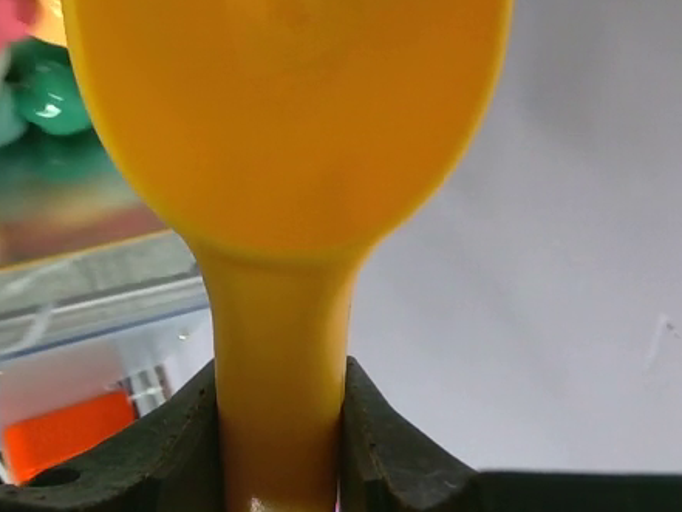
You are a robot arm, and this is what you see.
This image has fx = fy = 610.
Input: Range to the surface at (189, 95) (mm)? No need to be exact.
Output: 82
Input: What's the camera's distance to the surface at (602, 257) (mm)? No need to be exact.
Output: 225
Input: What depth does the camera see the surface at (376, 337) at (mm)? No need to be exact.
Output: 340
